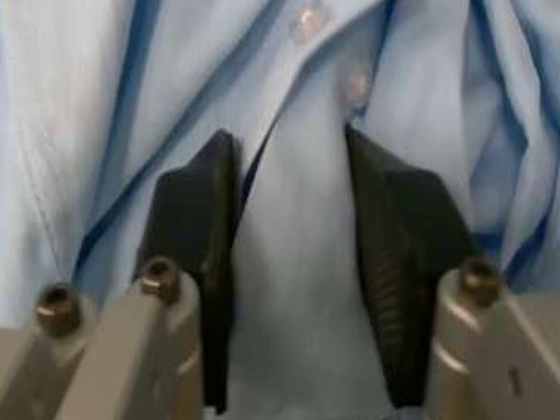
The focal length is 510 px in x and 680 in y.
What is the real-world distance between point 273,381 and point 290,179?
0.123 feet

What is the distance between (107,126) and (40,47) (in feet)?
0.09

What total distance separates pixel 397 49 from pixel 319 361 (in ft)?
0.22

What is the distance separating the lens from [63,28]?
0.455ft

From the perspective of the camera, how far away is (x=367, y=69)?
13.9cm

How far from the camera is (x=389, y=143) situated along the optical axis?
0.14m

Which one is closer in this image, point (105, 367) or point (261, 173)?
point (105, 367)

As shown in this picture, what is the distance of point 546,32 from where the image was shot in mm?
154

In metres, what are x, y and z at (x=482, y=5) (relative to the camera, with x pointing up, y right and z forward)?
(0.045, 0.059, 0.153)

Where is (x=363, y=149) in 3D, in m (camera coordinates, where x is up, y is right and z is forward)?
(0.011, 0.019, 0.123)

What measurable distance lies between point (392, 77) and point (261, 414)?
7.5 cm

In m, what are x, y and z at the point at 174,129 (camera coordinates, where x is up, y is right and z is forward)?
(0.017, -0.030, 0.143)

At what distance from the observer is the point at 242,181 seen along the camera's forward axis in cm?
12.6

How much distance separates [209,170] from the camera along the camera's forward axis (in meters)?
0.11

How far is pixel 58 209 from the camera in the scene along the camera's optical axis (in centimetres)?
13.1

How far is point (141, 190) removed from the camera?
0.14 meters

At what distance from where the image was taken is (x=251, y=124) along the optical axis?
132mm

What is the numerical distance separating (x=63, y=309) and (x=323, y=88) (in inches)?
3.01

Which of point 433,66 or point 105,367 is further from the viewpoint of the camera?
point 433,66

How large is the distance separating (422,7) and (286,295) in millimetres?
71
